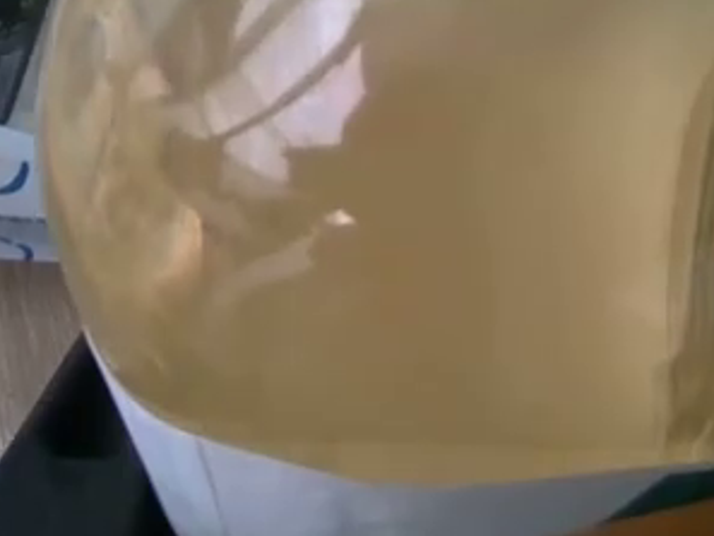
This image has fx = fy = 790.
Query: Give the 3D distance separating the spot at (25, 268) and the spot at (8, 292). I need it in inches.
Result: 0.4
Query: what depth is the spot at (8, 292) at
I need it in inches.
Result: 9.3
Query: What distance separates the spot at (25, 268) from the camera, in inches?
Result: 9.7
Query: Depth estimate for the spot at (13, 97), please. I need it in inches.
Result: 9.5
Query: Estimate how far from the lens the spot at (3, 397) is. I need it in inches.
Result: 8.5
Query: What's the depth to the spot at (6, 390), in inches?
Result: 8.6
